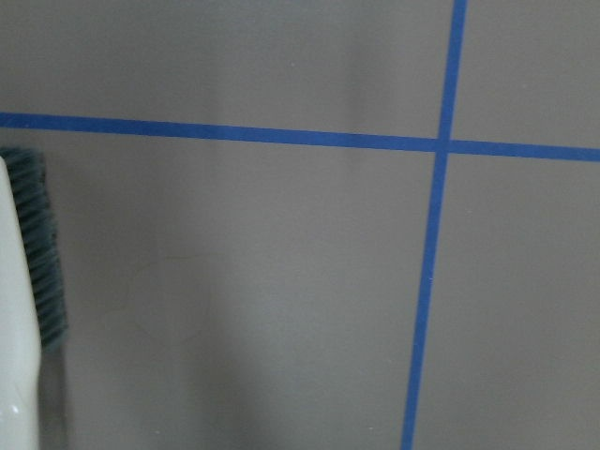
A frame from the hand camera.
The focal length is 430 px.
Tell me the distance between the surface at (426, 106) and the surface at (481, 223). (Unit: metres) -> 0.100 metres
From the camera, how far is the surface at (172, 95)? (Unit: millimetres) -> 300 millimetres
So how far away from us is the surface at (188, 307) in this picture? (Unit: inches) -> 12.9 inches
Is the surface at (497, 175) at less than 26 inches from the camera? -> Yep
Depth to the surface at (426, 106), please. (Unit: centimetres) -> 31.7 centimetres
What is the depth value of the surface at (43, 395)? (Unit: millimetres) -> 329 millimetres
